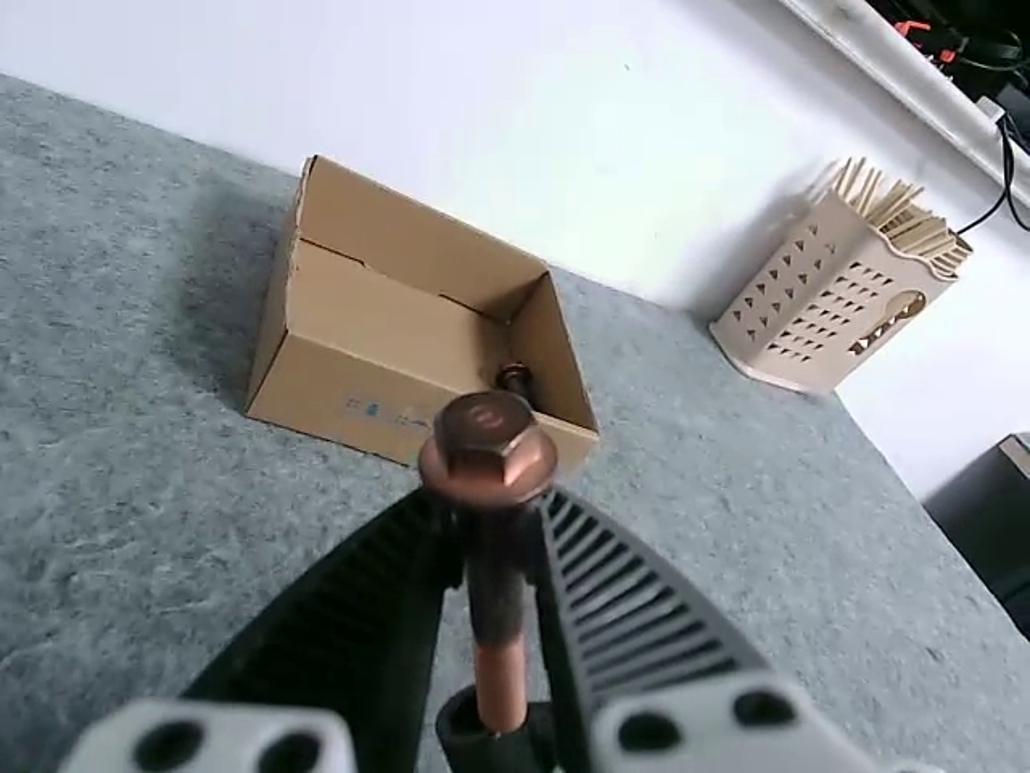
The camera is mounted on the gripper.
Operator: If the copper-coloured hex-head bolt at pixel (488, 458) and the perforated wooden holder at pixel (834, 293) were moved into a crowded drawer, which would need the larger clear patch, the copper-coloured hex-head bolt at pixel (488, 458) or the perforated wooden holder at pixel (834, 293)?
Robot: The perforated wooden holder.
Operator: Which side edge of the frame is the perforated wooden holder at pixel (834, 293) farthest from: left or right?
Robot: Left.
